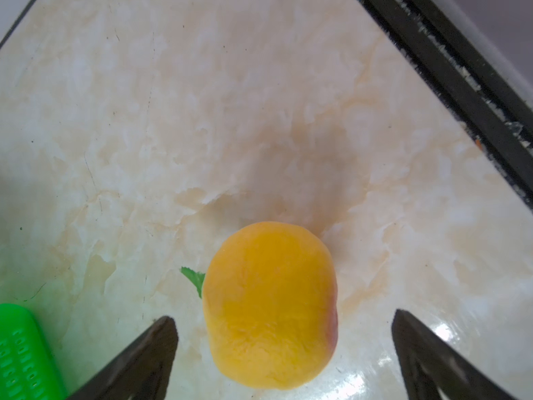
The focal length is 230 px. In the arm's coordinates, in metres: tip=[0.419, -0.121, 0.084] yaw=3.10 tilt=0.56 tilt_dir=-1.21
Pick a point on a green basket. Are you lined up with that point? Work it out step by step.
Green basket: pixel (18, 352)
Going straight down, the gripper lands at: (285, 327)
Error right in the picture ≈ -0.241 m
Error up in the picture ≈ -0.069 m
Picture right, in the arm's axes = (cos(yaw), sin(yaw)) = (cos(3.10), sin(3.10)) = (-0.999, 0.042)
Picture up, in the arm's axes = (-sin(yaw), cos(yaw)) = (-0.042, -0.999)
Move = error right * picture right + error up * picture up = -0.241 * (-0.999, 0.042) + (-0.069) * (-0.042, -0.999) = (0.244, 0.059) m
Target = tip + move = (0.419, -0.121) + (0.244, 0.059) = (0.663, -0.062) m
Distance to move = sqrt(0.244^2 + 0.059^2) = 0.251 m
Lined up (within 0.02 m)? 0.251 >= 0.02, so no
